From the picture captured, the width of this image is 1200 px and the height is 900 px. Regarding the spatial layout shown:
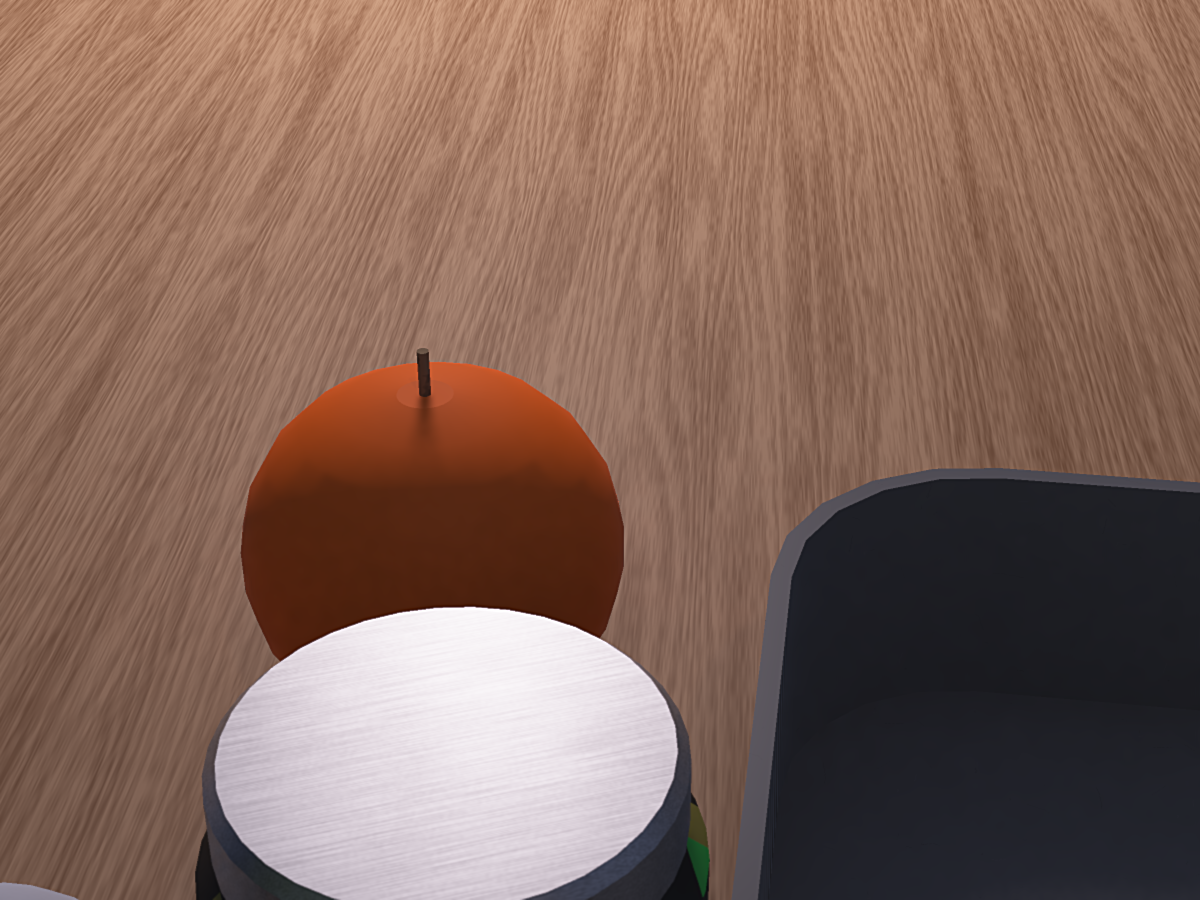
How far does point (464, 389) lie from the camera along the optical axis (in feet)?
1.329

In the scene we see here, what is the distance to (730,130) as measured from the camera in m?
0.720

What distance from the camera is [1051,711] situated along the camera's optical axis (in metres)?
0.429

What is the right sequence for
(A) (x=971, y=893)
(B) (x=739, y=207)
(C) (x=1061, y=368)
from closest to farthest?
(A) (x=971, y=893)
(C) (x=1061, y=368)
(B) (x=739, y=207)

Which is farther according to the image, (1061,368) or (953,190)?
(953,190)

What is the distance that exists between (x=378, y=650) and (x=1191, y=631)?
206 mm

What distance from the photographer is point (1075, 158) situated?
697 mm

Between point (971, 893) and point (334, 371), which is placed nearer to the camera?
point (971, 893)

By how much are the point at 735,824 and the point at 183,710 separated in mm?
128

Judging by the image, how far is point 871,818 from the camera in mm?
400

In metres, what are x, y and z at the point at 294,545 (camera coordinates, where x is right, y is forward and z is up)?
(-0.062, 0.390, -0.019)

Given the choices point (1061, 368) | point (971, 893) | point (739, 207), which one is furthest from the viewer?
point (739, 207)

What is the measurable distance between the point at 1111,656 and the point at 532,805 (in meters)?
0.204

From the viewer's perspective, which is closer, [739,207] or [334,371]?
[334,371]

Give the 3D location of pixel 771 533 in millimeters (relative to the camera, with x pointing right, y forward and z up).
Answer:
(44, 494, -21)

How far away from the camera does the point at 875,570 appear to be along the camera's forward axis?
412 millimetres

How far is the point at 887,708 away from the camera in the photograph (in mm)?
430

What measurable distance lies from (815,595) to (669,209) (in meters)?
0.286

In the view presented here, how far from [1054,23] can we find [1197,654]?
460mm

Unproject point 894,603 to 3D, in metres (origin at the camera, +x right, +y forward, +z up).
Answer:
(0.064, 0.419, -0.033)

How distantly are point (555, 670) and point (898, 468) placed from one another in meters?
0.252

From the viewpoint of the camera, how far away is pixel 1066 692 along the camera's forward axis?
43.1 centimetres

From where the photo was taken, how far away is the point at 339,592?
0.385 meters
